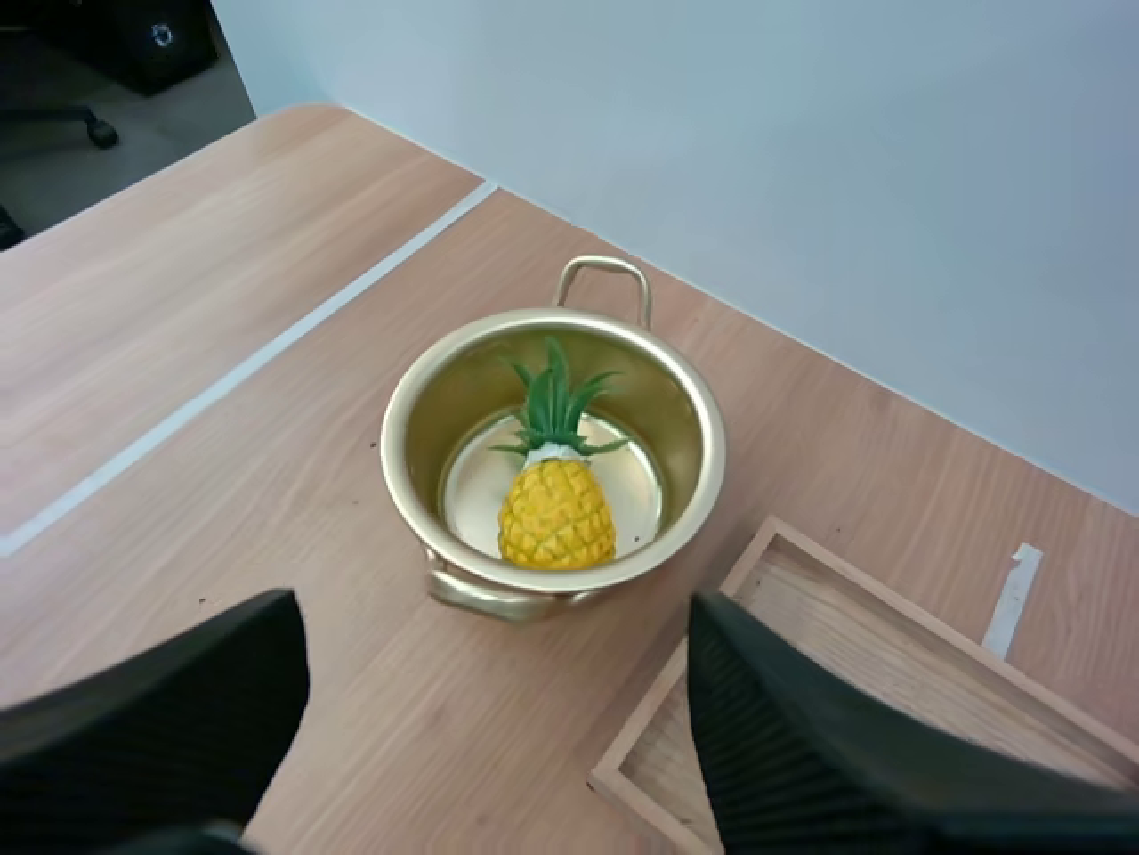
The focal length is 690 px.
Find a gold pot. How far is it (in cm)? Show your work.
Location: (452, 401)
Edge pixels: (413, 529), (693, 369)
Span in the image = √((693 − 413)² + (529 − 369)²) = 322 px
Physical span ≈ 16.1 cm
Depth = focal length × physical span ÷ span in the image = 690 × 16.1 ÷ 322 = 34.5 cm
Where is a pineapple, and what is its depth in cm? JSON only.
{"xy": [556, 521], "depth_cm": 32.0}
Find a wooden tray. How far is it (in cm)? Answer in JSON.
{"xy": [840, 615], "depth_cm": 35.1}
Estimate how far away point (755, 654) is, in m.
0.087
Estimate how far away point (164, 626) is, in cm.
34.2
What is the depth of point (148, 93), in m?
1.760
